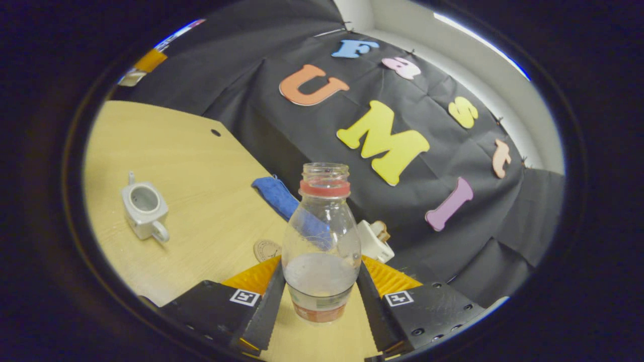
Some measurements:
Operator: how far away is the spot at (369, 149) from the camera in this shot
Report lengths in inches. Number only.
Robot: 26.1
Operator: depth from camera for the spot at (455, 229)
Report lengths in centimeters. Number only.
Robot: 57.8
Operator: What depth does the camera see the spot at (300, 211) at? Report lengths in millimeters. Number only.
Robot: 98
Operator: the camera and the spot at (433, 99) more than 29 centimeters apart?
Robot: yes
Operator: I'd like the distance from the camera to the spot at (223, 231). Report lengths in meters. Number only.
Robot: 0.256
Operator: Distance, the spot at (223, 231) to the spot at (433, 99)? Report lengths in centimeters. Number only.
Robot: 111.7
